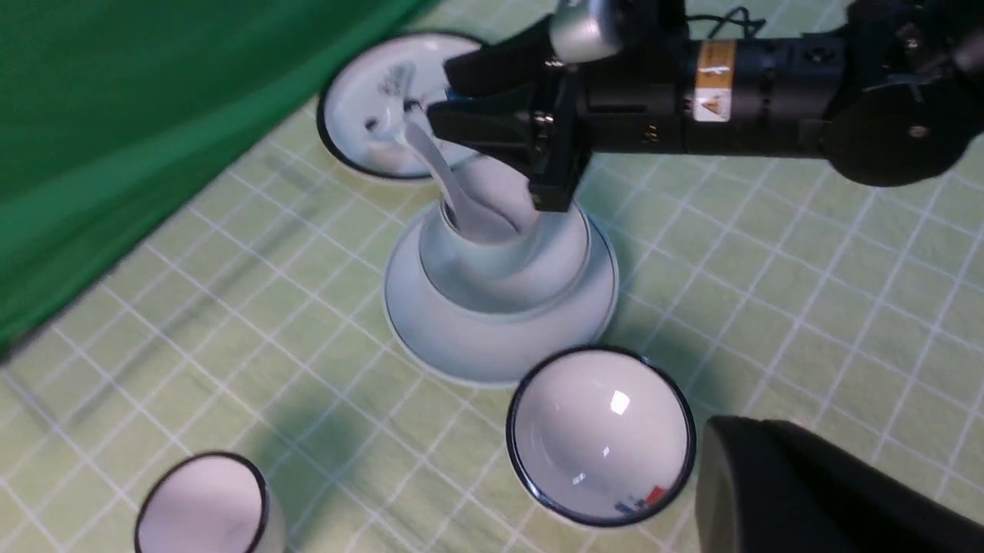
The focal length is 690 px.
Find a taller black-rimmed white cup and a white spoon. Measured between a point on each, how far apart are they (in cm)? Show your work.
Taller black-rimmed white cup: at (210, 509), depth ≈ 41.7 cm
White spoon: at (483, 225), depth ≈ 47.7 cm
Difference in the image plane ≈ 23.9 cm
Depth difference = 47.7 - 41.7 = 6.0 cm
Total distance = √(difference in the image plane² + depth difference²) = √(23.9² + 6.0²) = 24.6 cm
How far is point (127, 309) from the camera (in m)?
0.558
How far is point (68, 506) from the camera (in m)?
0.476
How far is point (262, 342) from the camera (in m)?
0.532
